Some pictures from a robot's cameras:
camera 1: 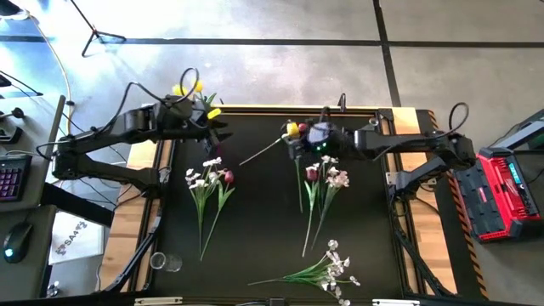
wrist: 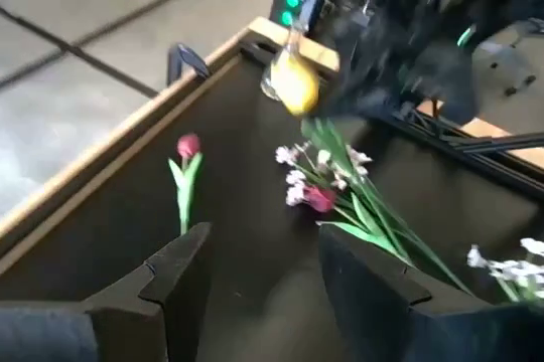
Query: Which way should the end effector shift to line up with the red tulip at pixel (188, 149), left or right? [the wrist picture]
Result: left
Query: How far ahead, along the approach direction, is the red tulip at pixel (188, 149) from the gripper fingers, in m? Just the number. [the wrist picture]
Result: 0.396
